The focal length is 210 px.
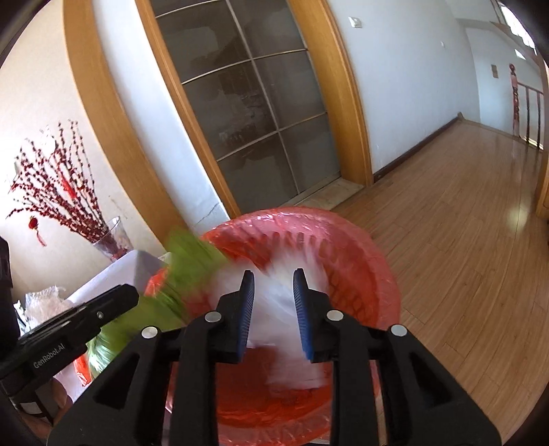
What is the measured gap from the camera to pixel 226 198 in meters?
0.982

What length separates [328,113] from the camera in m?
1.361

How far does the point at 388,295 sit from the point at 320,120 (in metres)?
1.499

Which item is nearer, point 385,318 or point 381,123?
point 385,318

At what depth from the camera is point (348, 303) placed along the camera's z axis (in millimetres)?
278

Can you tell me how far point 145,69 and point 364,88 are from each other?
1276 mm

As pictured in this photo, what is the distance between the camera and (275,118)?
1240 millimetres

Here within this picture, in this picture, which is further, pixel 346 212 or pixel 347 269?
pixel 346 212

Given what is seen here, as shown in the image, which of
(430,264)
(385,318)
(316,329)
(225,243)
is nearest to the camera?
(316,329)

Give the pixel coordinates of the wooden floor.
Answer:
(463, 223)

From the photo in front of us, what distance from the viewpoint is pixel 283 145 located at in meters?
1.348

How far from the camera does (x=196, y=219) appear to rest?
97.4cm

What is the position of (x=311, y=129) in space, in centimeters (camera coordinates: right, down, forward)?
(26.4, -66.4, 138.5)

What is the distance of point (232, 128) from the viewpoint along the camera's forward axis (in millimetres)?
1147

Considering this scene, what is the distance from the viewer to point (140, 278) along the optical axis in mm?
322

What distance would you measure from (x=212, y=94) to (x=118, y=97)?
22.08 inches

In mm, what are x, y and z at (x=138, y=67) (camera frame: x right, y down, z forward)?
(-562, -642, 556)

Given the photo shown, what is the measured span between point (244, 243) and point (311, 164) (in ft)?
4.336

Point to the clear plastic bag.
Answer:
(275, 309)
